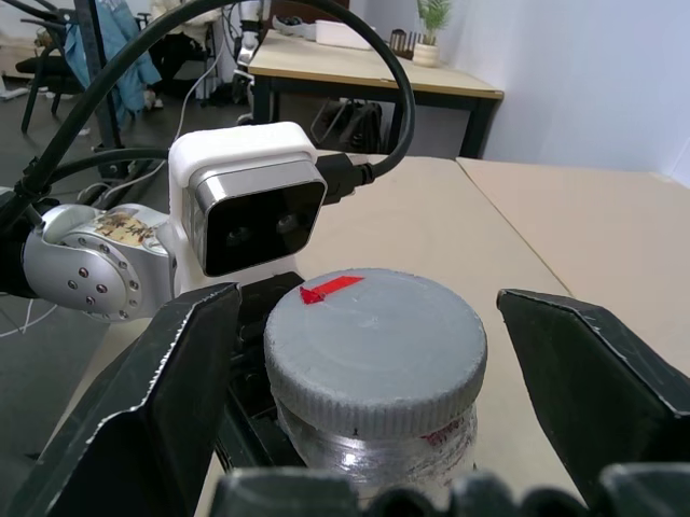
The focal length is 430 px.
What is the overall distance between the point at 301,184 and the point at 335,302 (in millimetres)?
48

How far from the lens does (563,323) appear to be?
78mm

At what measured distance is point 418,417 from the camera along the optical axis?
0.07 metres

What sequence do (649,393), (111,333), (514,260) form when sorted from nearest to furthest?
(649,393)
(111,333)
(514,260)

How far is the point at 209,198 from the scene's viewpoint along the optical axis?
121mm

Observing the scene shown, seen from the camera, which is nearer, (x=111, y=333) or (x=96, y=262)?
(x=96, y=262)

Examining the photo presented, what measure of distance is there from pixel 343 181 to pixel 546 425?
109 mm

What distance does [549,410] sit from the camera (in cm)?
8.3

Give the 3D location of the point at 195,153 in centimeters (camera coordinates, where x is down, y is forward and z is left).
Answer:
(-3.1, 12.3, 4.2)

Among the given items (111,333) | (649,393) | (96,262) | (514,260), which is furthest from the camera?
(514,260)

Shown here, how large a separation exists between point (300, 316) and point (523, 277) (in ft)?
1.26

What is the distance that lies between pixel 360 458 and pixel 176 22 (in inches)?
6.05

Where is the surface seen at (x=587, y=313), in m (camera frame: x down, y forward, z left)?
(0.010, 0.075, -0.044)

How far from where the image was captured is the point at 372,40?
178 mm

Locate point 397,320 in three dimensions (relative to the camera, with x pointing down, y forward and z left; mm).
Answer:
(13, 89, -12)

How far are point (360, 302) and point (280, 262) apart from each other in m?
0.09

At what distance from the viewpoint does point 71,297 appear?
8.77 inches

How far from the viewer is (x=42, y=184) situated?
6.52 inches

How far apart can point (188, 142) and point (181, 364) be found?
0.08 metres

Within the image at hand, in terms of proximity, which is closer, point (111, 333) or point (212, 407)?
point (212, 407)

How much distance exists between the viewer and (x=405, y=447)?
7.7 cm

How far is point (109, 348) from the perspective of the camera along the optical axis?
0.936 feet

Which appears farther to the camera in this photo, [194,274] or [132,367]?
[194,274]
